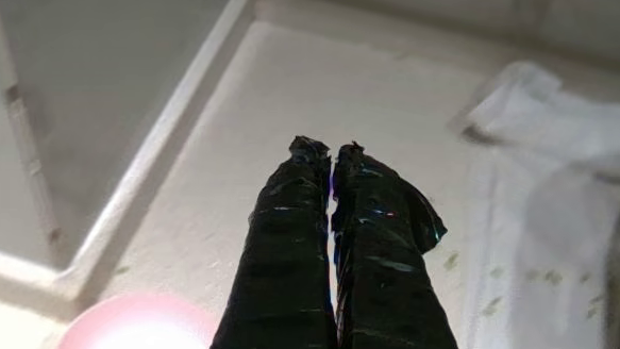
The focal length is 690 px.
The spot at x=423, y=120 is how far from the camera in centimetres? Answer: 69.3
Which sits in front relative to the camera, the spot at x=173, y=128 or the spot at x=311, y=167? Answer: spot at x=311, y=167
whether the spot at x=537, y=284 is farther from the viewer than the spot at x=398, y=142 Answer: nope
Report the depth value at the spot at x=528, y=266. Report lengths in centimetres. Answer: 58.5
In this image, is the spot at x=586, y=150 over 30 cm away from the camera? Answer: yep
